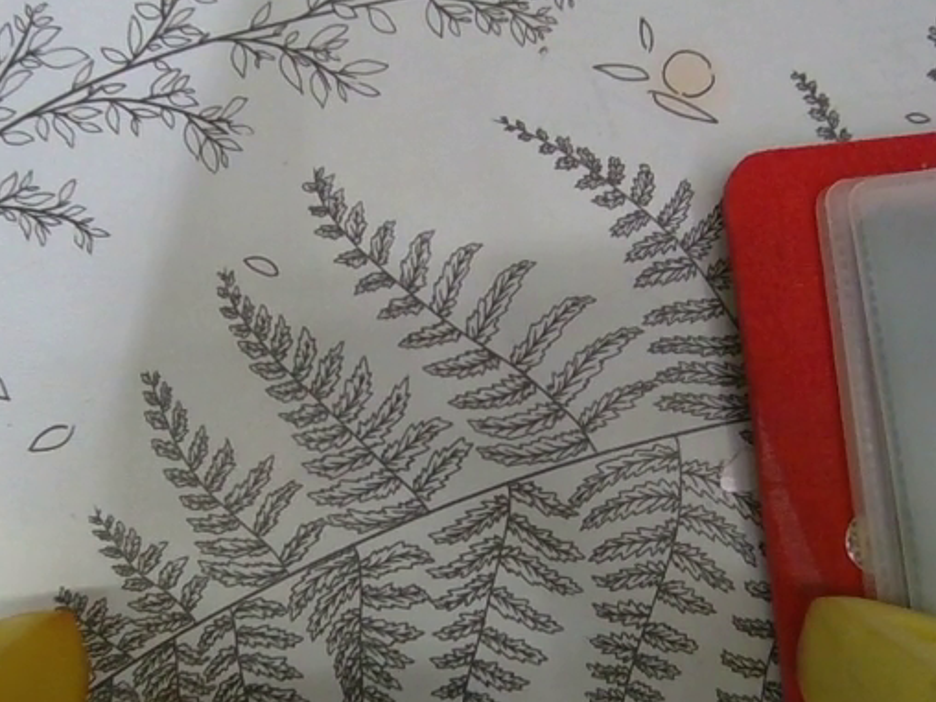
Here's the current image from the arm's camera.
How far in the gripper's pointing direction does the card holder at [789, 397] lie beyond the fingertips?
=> Roughly 17 mm.
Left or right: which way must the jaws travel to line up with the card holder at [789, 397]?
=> Right.
